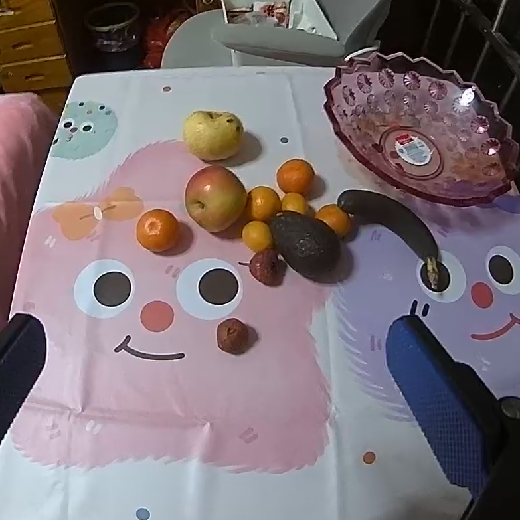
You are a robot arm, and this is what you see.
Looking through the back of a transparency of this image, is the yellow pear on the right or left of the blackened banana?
right
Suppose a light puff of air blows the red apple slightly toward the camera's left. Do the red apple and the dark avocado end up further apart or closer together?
further apart
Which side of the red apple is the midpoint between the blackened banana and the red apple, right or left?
right
